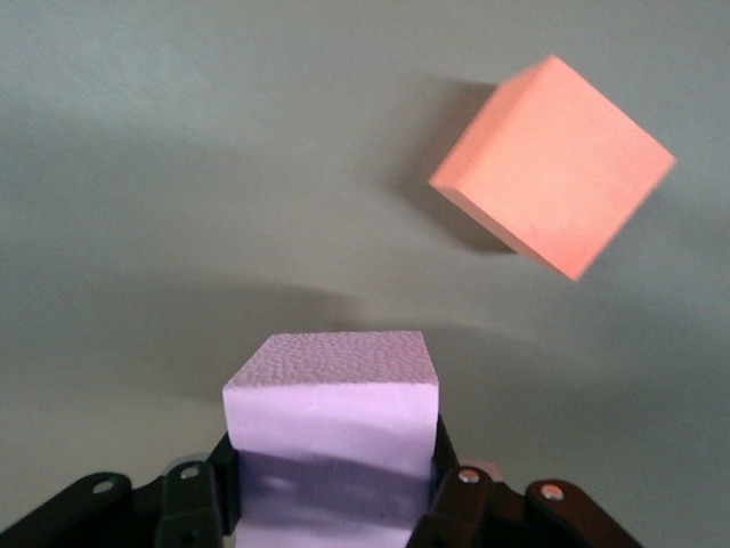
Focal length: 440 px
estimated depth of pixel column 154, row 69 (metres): 0.207
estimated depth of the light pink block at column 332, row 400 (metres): 0.119
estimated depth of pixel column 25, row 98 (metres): 0.207
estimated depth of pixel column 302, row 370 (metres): 0.132
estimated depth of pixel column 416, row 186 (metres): 0.223
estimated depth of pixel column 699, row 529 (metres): 0.276
